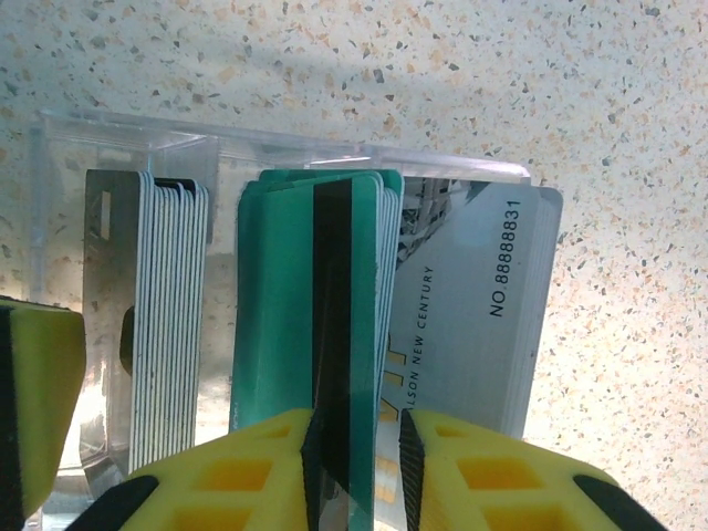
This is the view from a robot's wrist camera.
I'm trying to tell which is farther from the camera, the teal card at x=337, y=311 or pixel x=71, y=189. pixel x=71, y=189
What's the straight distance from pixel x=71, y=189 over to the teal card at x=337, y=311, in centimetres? 9.4
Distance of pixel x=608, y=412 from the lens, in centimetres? 20.1
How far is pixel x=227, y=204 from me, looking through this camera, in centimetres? 13.7
